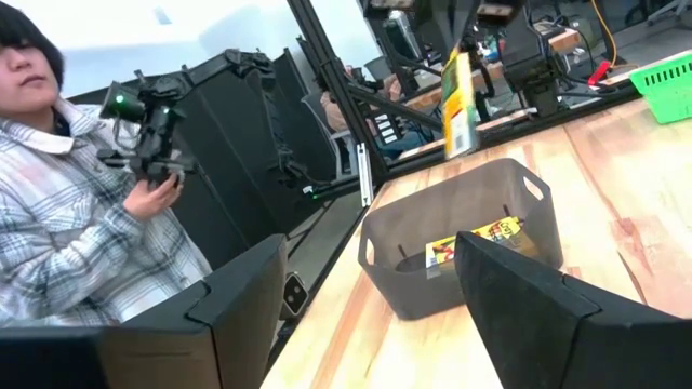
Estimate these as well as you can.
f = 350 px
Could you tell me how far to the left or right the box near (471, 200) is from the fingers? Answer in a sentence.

The horizontal offset in the image from the tool tip to the box near (471, 200) is 15.0 cm to the right.

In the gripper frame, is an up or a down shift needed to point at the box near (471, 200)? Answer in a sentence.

In gripper coordinates, the vertical direction toward the box near (471, 200) is down.

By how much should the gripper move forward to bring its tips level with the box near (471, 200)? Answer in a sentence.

Measured along the approach axis, the fingertips are short of the box near (471, 200) by 31.7 cm.

